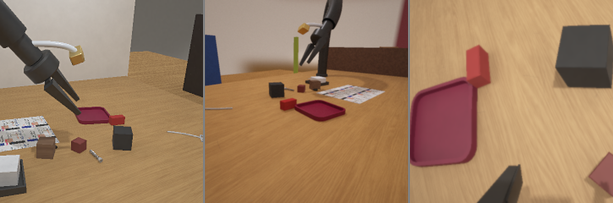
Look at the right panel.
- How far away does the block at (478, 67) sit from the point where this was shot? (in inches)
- It's 12.7 in away.
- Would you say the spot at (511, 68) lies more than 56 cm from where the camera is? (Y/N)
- N
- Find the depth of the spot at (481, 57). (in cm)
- I'd say 33.6 cm.
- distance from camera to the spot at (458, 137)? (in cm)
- Looks like 33.3 cm.
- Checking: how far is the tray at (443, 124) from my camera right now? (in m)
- Estimated at 0.354 m.
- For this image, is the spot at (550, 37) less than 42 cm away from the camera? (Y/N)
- Y
